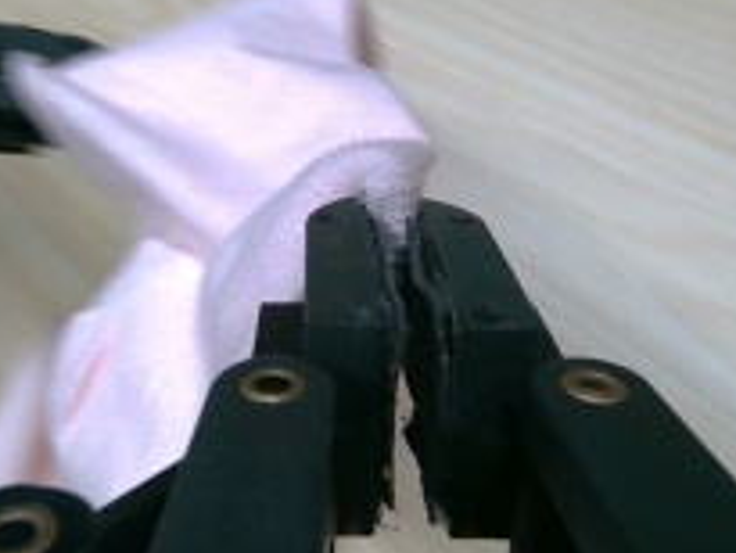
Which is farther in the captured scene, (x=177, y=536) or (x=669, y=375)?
(x=669, y=375)

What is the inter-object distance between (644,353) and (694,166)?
5.7cm

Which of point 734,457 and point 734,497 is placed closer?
point 734,497

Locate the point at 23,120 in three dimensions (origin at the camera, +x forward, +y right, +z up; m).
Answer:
(0.172, -0.079, 0.036)

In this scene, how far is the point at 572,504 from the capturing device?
63mm

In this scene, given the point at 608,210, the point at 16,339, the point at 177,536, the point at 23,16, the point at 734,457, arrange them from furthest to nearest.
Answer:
the point at 23,16, the point at 16,339, the point at 608,210, the point at 734,457, the point at 177,536

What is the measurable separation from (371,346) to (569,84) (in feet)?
0.607

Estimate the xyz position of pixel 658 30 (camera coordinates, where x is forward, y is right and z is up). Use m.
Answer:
(0.241, 0.090, 0.076)

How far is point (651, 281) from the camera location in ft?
0.694

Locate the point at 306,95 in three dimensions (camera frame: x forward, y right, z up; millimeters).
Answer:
(159, -13, 38)

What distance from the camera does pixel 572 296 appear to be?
21.4 cm

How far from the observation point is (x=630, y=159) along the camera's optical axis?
0.226m

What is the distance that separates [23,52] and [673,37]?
0.187 meters

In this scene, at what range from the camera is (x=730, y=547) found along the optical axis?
5.5cm

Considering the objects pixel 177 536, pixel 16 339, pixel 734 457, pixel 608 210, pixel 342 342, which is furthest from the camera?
pixel 16 339

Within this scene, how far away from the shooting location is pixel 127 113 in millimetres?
164

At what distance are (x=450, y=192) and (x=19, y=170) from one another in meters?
0.154

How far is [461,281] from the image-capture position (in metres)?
0.085

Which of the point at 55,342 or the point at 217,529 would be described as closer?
the point at 217,529

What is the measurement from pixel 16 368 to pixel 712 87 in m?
0.226

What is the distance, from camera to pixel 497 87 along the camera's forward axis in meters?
0.244

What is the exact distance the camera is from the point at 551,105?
238mm

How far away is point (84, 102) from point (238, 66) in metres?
0.035
